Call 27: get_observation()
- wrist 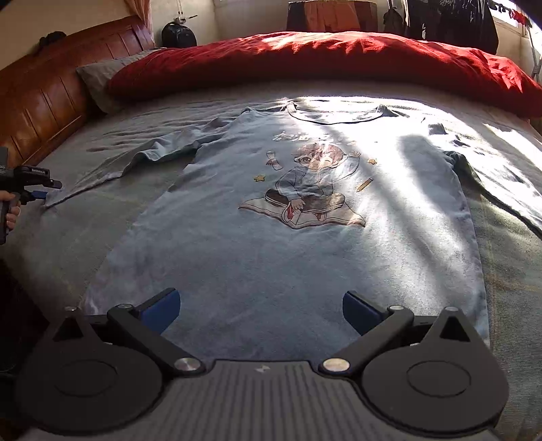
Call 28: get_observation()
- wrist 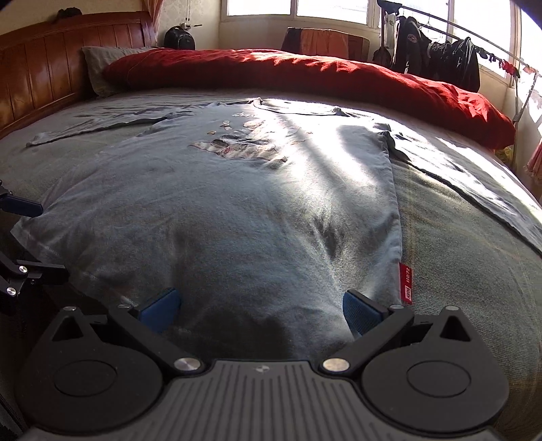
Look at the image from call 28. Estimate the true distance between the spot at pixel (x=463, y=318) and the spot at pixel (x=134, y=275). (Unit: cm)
18cm

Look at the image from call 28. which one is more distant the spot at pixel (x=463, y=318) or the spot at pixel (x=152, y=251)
The spot at pixel (x=152, y=251)

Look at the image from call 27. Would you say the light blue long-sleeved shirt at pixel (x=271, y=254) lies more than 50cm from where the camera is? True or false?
False

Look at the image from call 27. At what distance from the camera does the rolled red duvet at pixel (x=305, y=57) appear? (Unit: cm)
61cm

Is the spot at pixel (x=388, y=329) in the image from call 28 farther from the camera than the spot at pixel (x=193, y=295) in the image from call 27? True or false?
False

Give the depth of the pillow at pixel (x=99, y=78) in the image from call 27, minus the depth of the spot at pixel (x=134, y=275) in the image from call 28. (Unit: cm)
75cm

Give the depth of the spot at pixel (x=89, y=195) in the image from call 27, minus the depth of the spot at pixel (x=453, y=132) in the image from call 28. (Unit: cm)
-23cm

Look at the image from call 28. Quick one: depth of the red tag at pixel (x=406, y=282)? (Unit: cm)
15cm

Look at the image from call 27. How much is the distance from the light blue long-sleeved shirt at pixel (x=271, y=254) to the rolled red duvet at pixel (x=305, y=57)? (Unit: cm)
68cm

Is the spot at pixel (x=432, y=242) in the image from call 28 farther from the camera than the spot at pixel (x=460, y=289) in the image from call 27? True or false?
True

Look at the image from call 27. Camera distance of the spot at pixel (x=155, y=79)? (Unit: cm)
82cm

